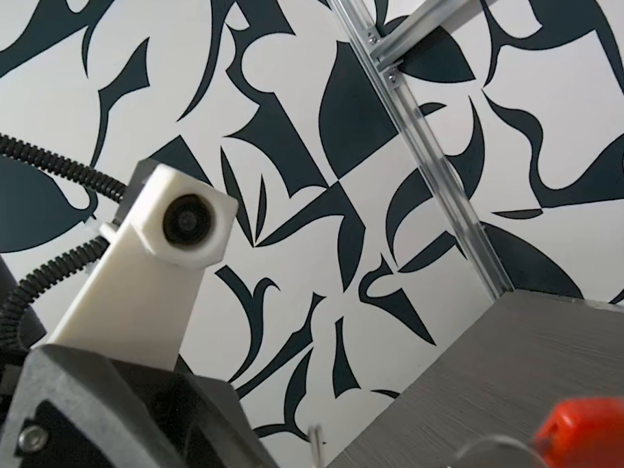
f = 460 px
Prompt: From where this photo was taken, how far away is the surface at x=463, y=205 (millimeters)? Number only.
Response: 726

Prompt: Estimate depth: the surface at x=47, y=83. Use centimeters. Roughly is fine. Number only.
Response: 58

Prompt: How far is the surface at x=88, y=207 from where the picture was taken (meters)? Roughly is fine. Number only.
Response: 0.59

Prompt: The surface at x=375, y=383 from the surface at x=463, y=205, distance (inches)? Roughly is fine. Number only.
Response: 12

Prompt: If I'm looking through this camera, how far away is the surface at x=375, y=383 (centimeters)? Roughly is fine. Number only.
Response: 72

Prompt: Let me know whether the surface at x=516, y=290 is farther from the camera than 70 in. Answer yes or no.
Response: No.

